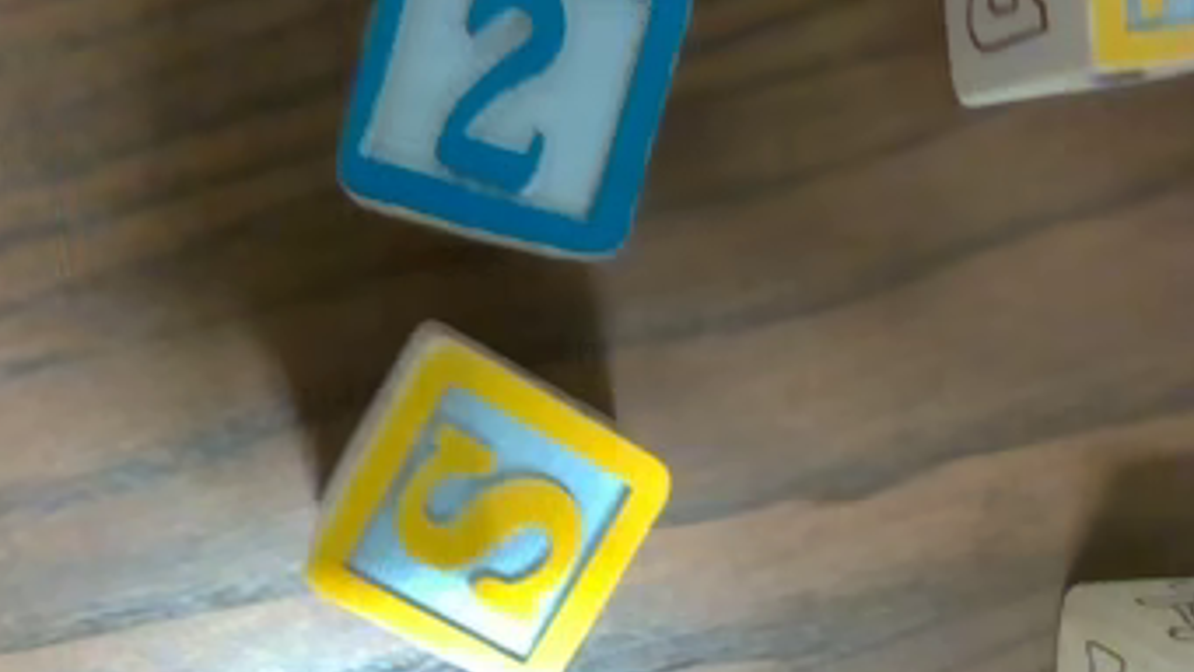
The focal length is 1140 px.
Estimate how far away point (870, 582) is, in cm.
15.7
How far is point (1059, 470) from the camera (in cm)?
15.6
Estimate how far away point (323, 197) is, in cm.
14.2
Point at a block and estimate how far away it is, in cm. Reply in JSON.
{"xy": [530, 19], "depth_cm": 11.1}
